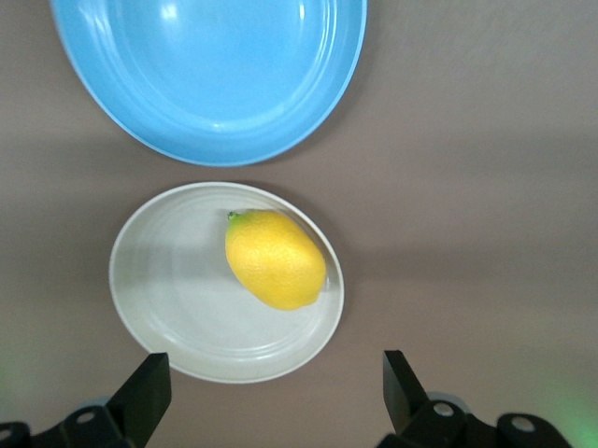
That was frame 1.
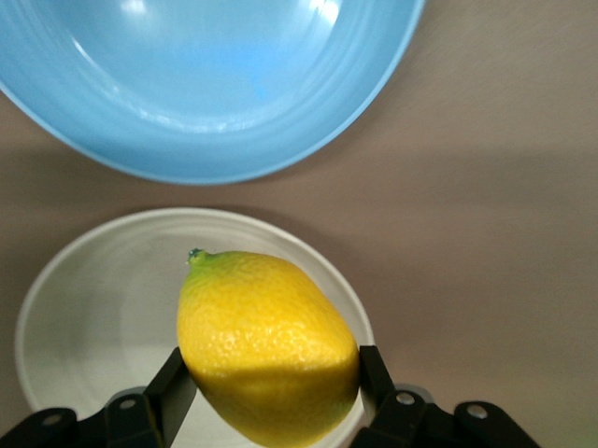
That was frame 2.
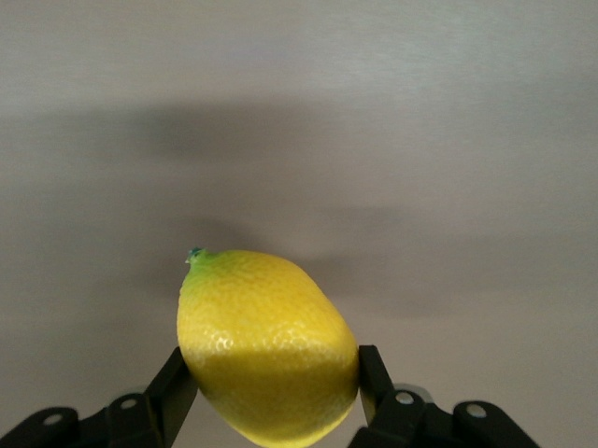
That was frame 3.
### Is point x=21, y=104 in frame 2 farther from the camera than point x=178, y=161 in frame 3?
no

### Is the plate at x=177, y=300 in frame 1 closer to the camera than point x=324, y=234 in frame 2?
no

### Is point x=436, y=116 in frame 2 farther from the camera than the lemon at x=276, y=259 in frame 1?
no

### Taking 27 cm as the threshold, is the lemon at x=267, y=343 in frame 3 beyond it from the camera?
no

